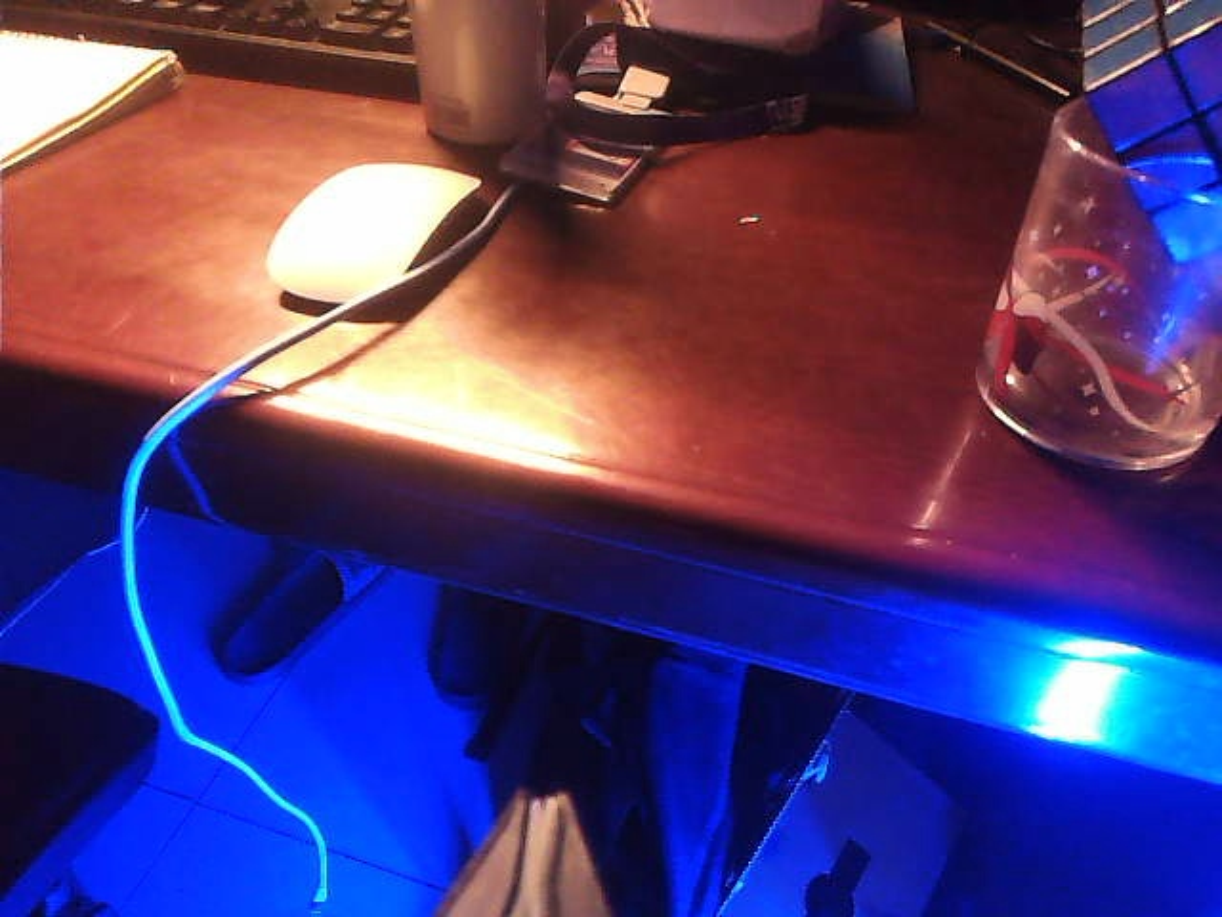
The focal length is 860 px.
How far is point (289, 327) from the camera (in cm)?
31.9
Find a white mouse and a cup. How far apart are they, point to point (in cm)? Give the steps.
White mouse: pixel (358, 230), depth ≈ 34.6 cm
Cup: pixel (1100, 363), depth ≈ 25.0 cm
Difference in the image plane ≈ 25.1 cm
Depth difference = 34.6 - 25.0 = 9.6 cm
Distance = sqrt(difference in the image plane^2 + depth difference^2) = sqrt(25.1^2 + 9.6^2) = 26.9 cm
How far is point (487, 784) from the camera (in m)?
0.984
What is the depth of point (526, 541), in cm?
28.3
